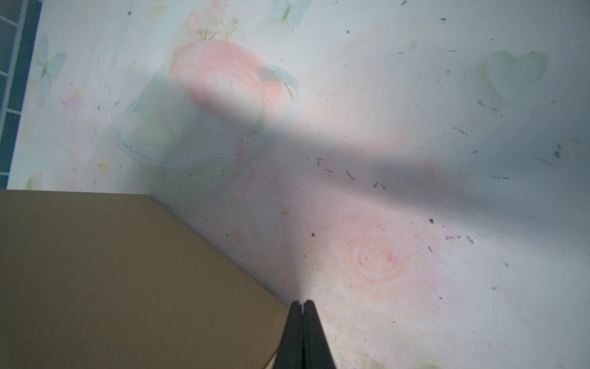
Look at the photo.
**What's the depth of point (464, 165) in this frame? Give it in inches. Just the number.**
6.2

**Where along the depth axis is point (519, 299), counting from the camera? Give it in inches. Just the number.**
5.6

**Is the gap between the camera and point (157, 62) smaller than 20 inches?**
Yes.

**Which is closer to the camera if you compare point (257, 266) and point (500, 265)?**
point (500, 265)

